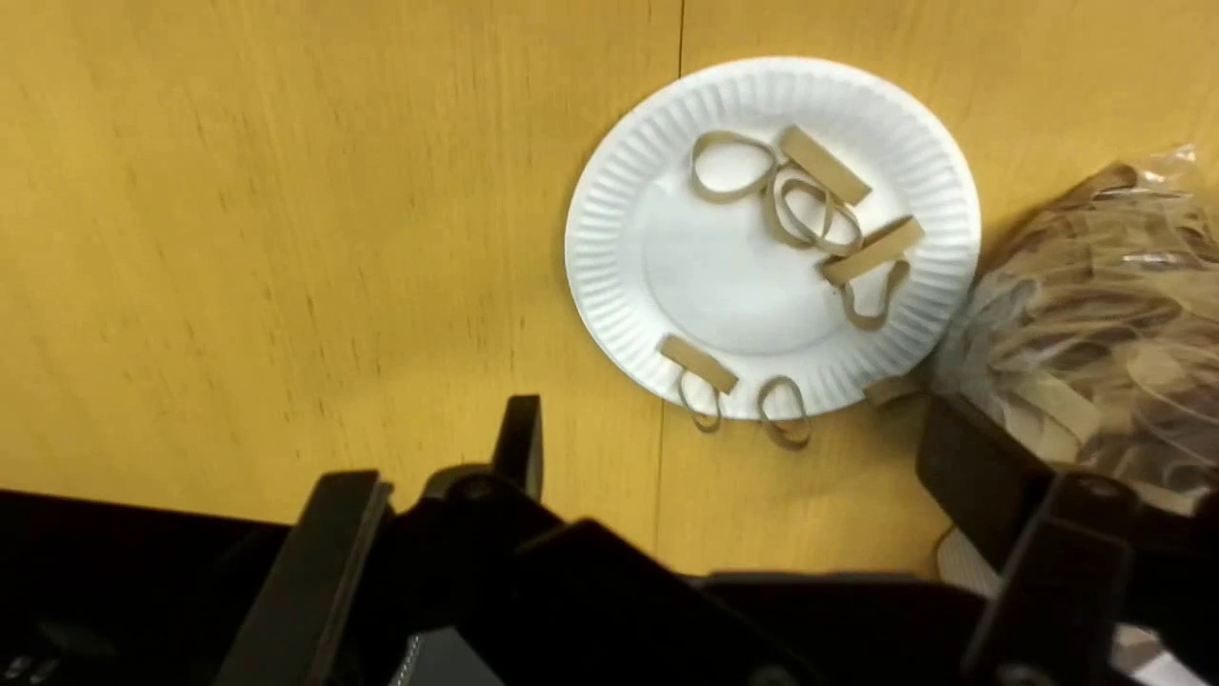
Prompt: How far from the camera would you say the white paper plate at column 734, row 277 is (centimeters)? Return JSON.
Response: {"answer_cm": 42.3}

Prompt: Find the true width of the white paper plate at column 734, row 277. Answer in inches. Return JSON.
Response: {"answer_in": 9.0}

